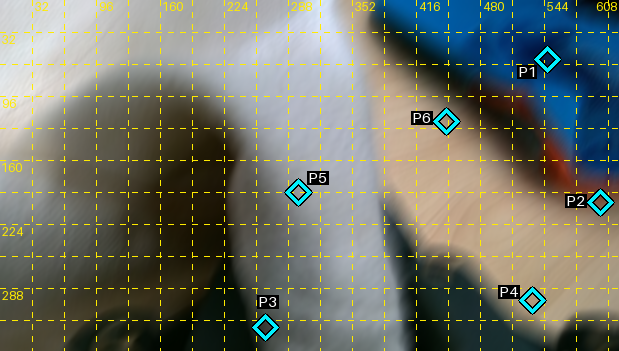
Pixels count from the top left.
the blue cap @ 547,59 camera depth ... 9.6 inches
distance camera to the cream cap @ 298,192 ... 2.2 inches
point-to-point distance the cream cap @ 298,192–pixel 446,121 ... 8.6 inches
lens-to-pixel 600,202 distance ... 10.3 inches
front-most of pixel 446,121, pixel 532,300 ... pixel 532,300
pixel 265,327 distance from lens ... 2.3 inches
